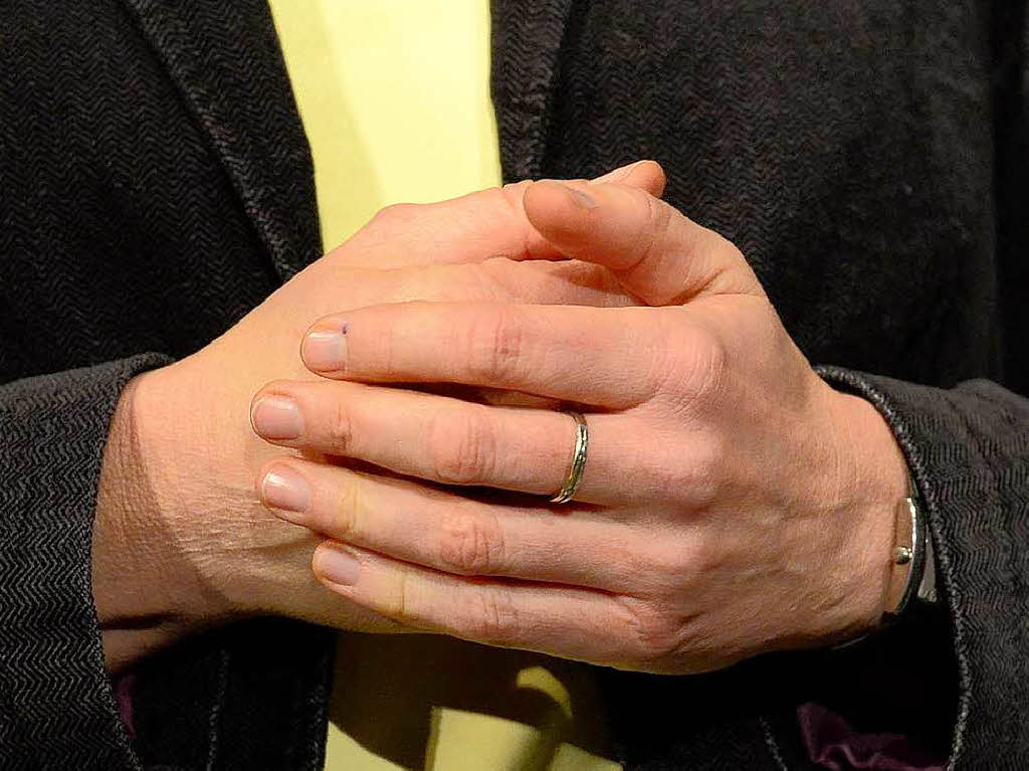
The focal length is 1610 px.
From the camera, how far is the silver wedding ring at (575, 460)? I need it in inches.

16.1 inches

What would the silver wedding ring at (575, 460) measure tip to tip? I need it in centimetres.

2.2 centimetres

